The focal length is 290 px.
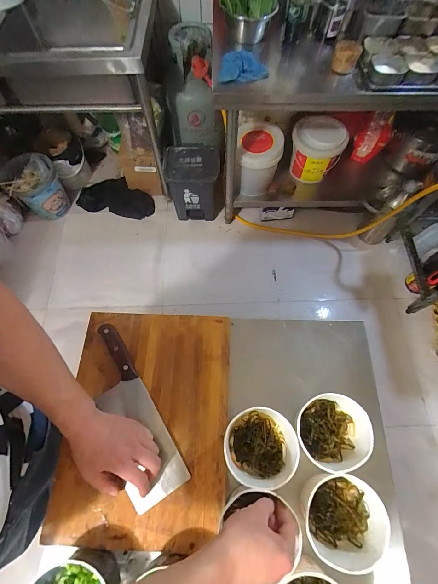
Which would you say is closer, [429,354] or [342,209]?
[429,354]

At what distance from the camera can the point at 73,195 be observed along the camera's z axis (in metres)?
1.74

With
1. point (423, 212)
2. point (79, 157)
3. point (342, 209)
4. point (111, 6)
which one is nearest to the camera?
point (111, 6)

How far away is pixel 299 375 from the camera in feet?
1.95

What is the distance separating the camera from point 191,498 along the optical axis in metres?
0.49

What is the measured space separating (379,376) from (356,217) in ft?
2.71

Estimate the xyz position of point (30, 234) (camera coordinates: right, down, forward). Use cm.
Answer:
(-108.3, -33.2, 165.7)

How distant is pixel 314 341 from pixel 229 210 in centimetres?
112.2

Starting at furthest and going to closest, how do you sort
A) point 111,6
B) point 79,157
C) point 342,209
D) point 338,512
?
1. point 79,157
2. point 342,209
3. point 111,6
4. point 338,512

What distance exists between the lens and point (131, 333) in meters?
0.61

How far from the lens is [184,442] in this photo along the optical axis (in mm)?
527

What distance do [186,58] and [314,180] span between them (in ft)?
2.68

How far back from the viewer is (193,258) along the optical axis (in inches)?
64.96

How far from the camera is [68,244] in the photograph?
5.652ft

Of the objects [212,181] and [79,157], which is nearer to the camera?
[212,181]

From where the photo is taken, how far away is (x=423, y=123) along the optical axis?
52.17 inches

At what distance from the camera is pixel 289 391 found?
587mm

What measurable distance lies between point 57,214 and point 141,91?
2.830 feet

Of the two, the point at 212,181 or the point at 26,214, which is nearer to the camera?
the point at 212,181

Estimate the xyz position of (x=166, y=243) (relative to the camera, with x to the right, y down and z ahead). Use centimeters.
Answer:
(-31.0, -28.9, 169.7)

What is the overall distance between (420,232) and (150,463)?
1.60m

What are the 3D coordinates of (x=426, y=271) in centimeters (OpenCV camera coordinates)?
(98.3, -9.5, 136.3)

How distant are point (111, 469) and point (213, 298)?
1.14 meters
